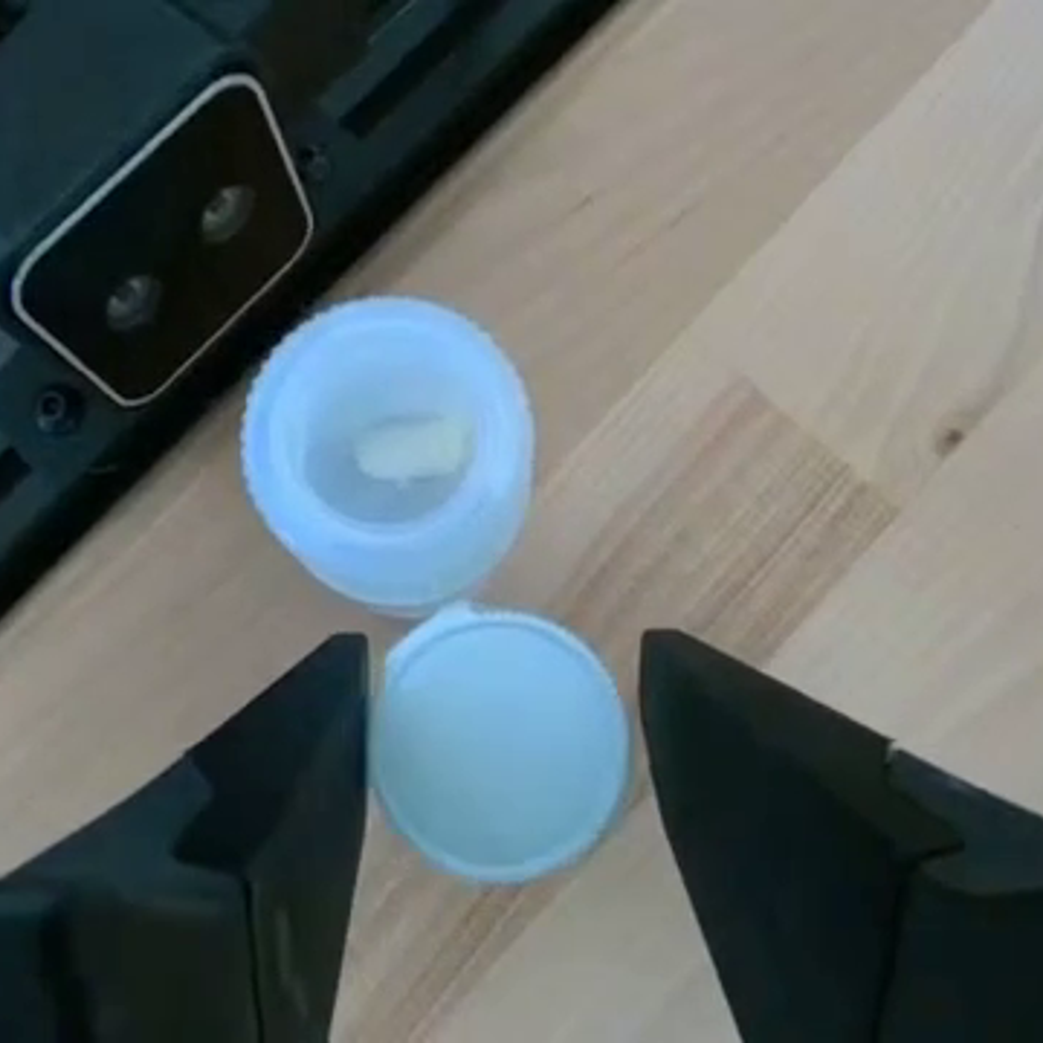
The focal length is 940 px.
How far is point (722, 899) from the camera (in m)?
0.092
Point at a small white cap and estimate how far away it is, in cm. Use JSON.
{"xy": [499, 748], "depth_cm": 9.6}
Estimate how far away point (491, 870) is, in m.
0.095
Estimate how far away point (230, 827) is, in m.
0.063
